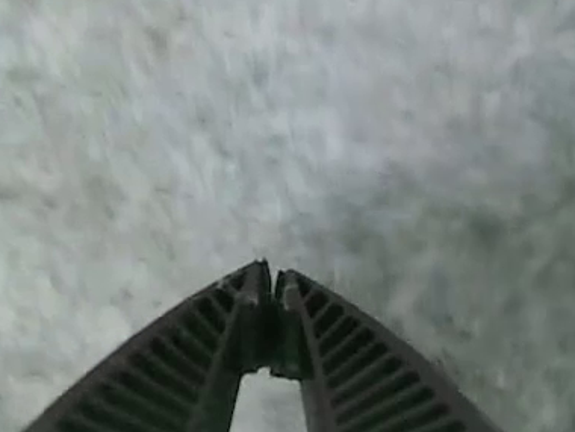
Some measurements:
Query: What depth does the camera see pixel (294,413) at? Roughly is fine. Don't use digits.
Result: fifteen centimetres
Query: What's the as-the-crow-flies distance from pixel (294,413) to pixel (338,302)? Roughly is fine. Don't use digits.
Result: four centimetres
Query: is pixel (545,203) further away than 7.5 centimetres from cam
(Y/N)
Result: Y
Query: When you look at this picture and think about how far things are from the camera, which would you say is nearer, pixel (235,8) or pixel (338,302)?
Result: pixel (338,302)
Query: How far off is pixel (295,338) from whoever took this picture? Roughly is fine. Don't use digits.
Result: twelve centimetres
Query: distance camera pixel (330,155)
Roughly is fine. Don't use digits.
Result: fifteen centimetres
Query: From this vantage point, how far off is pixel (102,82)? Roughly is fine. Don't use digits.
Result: seventeen centimetres
